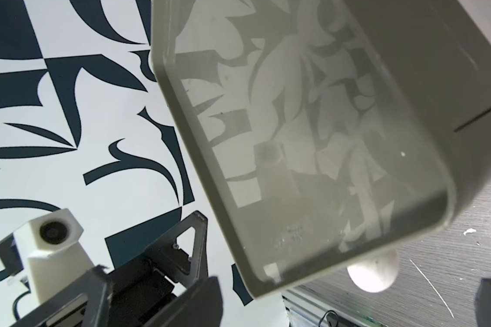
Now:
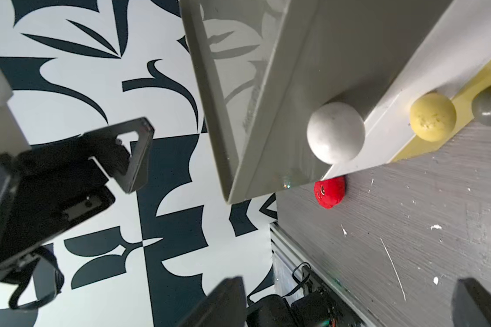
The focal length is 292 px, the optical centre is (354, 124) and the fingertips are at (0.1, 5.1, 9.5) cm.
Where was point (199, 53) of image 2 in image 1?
[183, 116]
